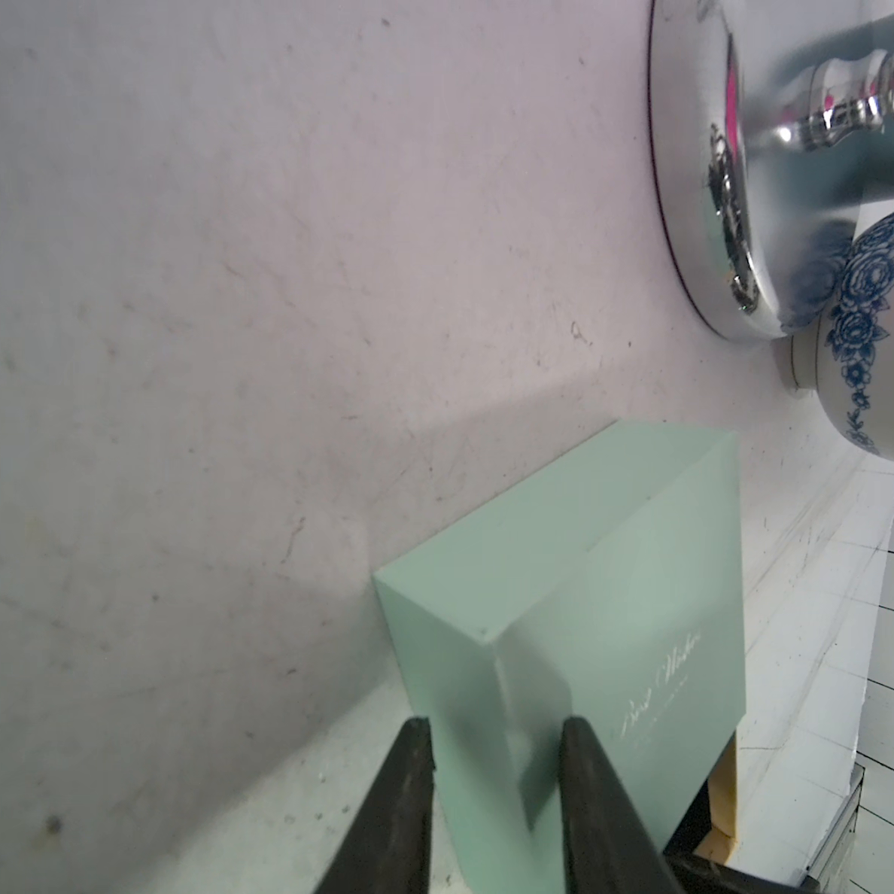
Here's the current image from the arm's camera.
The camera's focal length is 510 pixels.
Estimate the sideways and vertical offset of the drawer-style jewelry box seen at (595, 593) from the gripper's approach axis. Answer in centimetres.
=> It's 2.4 cm to the right and 2.3 cm up in the gripper's frame.
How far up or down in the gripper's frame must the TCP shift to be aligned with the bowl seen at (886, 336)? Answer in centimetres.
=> For the arm to point straight at the bowl seen at (886, 336), its up/down shift in the gripper's frame is 3.5 cm up.
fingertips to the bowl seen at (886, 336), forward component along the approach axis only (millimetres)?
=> It's 135 mm.
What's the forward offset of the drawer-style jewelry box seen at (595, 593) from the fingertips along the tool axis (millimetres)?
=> About 10 mm along the axis.
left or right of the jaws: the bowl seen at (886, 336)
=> Easy: right.
